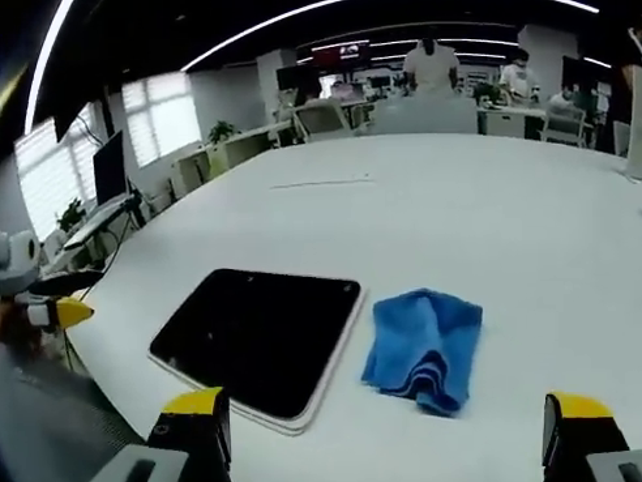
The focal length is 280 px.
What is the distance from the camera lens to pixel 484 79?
3.175 meters

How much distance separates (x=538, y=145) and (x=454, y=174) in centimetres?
59.5

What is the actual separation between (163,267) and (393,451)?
0.486m

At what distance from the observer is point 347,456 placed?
0.135 meters

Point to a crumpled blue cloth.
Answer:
[424, 345]

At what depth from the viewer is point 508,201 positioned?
388 mm

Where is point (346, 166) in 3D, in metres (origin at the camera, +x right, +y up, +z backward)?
(0.065, 0.206, -0.736)

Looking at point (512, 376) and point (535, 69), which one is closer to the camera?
point (512, 376)

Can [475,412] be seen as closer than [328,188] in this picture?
Yes

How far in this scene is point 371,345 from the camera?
0.210m

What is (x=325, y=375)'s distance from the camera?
0.189 metres

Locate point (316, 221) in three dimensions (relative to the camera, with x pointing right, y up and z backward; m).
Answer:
(-0.008, 0.032, -0.452)

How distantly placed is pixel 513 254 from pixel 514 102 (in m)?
3.952

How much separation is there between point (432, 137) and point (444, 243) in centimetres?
81.3

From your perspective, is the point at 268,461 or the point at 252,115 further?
the point at 252,115

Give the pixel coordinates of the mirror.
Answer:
(259,331)

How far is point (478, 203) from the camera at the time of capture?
39.9cm

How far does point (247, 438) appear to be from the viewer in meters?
0.160

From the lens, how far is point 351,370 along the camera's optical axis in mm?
195
